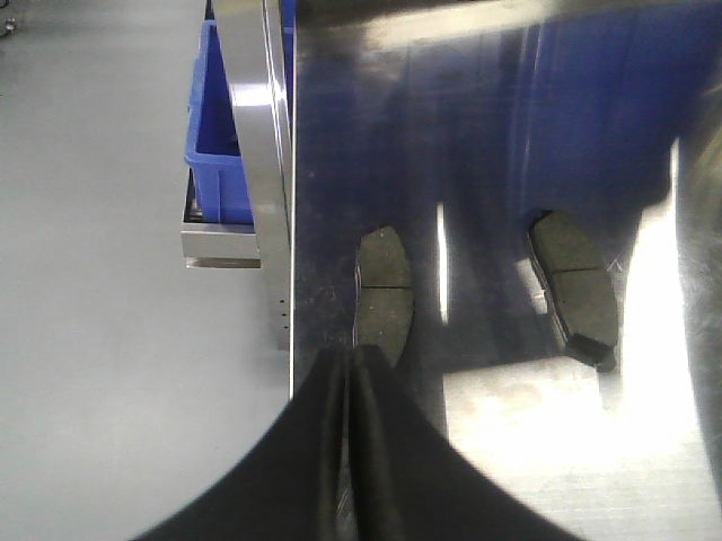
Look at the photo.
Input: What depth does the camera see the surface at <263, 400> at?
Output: 1069 millimetres
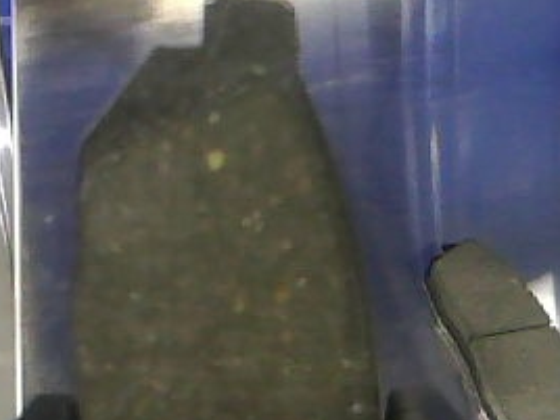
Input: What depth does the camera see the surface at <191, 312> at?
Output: 110 millimetres
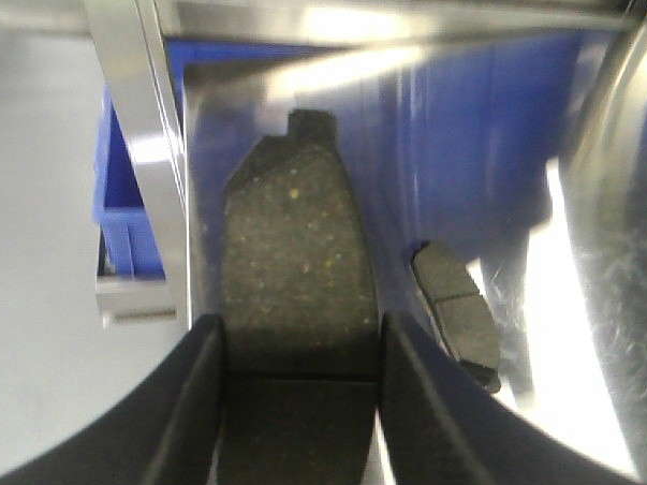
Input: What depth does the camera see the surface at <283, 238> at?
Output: 117 millimetres
